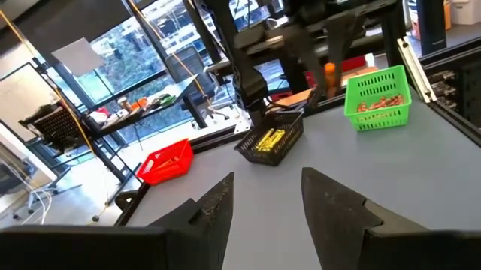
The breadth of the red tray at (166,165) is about 17 cm.
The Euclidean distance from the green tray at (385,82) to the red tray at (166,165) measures 59 cm.
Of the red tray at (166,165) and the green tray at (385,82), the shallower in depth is the green tray.
